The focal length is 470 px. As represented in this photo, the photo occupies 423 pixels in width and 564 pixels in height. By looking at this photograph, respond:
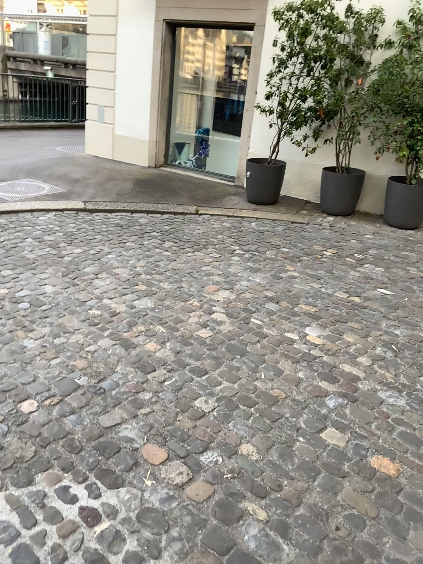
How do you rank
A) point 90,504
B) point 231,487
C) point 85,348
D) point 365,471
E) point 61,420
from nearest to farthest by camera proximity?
point 90,504 → point 231,487 → point 365,471 → point 61,420 → point 85,348

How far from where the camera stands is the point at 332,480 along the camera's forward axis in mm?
1910

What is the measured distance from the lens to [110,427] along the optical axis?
2.12 meters

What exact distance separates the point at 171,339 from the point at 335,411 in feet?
3.46

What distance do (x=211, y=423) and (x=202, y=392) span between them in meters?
0.24

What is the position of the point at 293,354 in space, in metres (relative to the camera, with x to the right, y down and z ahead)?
(0.48, 0.44, 2.80)

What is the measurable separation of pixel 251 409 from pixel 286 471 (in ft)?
1.34

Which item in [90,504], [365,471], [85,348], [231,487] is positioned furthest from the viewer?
[85,348]

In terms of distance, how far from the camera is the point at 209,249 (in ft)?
14.7

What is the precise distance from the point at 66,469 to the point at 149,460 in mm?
332

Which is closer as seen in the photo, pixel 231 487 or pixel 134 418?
pixel 231 487

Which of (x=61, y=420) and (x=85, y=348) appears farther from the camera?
(x=85, y=348)

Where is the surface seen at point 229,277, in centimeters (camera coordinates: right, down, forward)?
(14, -2, 385)

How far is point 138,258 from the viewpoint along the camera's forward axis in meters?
4.17

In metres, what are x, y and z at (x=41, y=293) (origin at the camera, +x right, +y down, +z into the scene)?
(-1.23, 0.09, 3.40)

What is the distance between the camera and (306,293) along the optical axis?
3668mm

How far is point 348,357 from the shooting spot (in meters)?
2.81

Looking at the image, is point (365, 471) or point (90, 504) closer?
point (90, 504)

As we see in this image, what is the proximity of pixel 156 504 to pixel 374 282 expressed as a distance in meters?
2.86

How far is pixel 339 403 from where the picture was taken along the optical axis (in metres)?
2.38

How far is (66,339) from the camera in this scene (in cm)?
280

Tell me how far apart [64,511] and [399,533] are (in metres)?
1.21

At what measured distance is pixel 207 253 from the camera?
4371 millimetres
